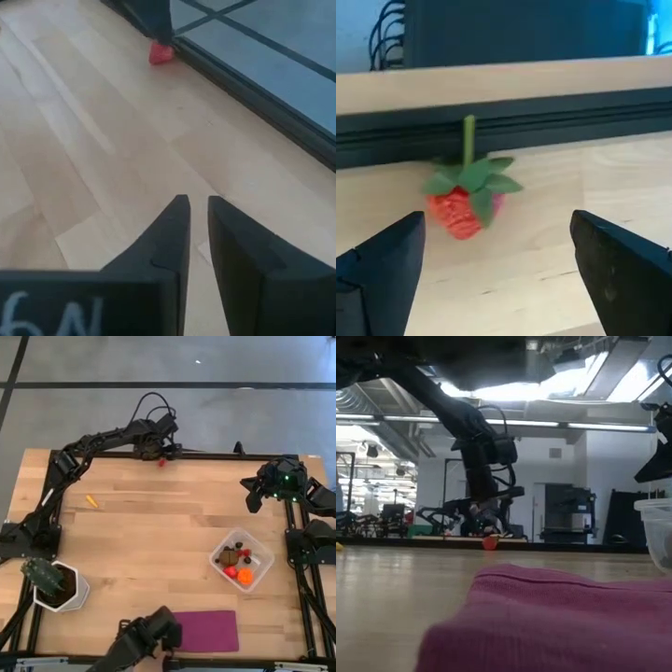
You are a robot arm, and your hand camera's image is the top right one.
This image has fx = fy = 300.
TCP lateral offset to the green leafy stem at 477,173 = Left 5 millimeters
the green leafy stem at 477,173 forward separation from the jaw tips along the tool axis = 15 millimeters
